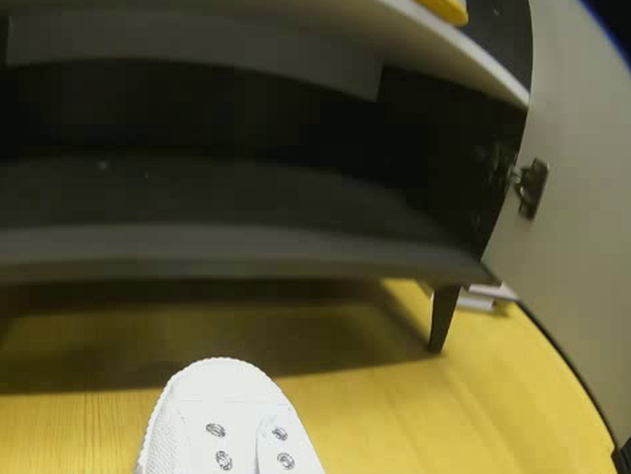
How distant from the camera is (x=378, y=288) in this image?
478 millimetres

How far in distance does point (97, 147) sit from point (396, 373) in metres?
0.356

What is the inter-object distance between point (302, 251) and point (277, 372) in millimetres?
122

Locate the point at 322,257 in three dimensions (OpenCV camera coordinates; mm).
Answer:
(4, 13, 239)

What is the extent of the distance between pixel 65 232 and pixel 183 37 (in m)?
0.269

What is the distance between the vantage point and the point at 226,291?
384 millimetres

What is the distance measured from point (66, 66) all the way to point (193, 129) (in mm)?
142

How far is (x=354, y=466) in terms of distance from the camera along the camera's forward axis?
0.784 ft

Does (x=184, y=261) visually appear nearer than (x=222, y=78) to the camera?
Yes

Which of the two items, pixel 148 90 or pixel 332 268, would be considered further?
pixel 148 90

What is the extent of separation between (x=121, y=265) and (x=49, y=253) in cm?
3.6

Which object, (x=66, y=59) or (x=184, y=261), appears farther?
(x=66, y=59)

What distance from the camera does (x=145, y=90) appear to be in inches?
14.35

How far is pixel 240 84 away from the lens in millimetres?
404

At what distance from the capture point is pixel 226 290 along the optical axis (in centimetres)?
38.7

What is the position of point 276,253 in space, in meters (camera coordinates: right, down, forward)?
(-0.021, 0.010, 0.227)

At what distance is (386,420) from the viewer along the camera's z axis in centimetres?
29.0

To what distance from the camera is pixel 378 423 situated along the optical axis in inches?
11.24

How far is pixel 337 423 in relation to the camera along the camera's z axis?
272 millimetres

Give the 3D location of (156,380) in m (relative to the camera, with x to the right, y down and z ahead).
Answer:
(-0.104, 0.108, 0.256)

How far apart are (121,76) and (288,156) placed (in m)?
0.195
